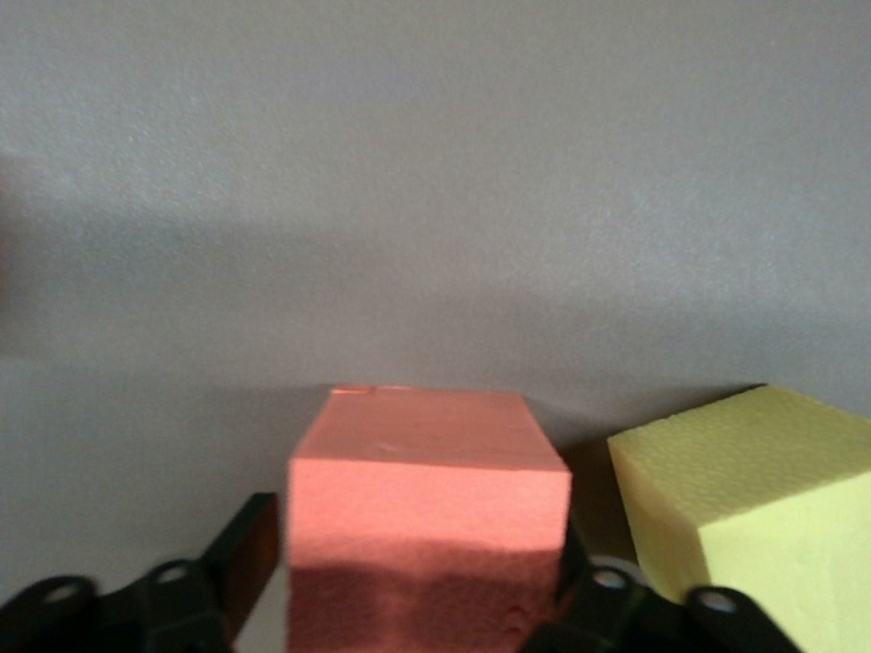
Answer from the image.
> how much do we translate the arm in the plane normal to the approach direction to target the salmon-orange cube seen at [426, 524]
Report lengths in cm. A rough figure will do. Number only. Count right and up as positive.
[+1, +3]
> how much do we translate the arm in the plane normal to the approach direction to target the yellow cube seen at [762, 509]
Report lengths in cm. A rough figure will do. Number only. Positive means right and up.
[+8, +3]
> Guess how far the yellow cube seen at [762, 509] is from the lens. Report lengths in cm. A rough figure will do. Number only.
12
